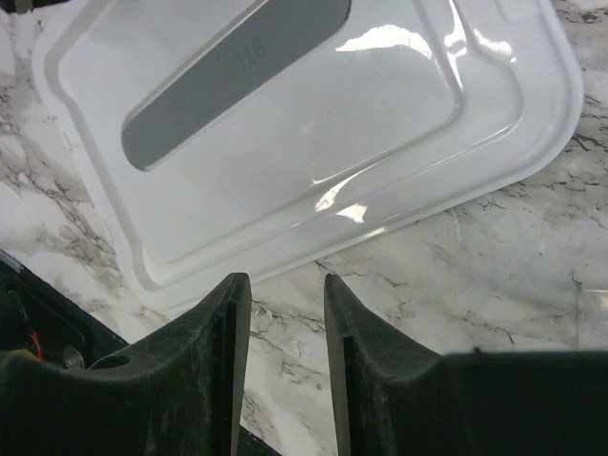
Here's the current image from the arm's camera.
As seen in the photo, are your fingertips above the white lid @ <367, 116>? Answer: no
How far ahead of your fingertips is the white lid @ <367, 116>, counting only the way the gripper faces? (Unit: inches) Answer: 3.6 in
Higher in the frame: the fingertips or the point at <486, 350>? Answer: the fingertips
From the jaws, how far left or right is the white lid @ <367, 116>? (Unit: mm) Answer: 38 mm to the right
